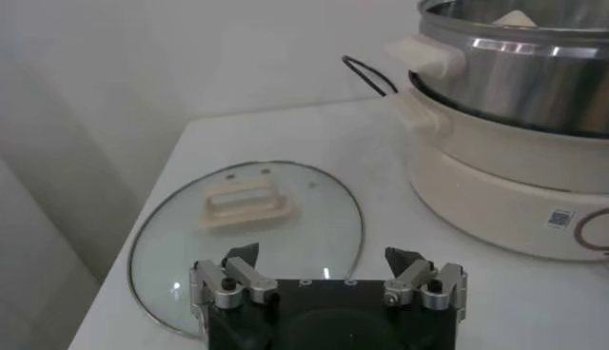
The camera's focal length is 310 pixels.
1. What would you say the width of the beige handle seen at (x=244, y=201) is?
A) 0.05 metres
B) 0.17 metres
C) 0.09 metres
A)
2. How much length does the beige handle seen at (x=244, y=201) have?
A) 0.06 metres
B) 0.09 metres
B)
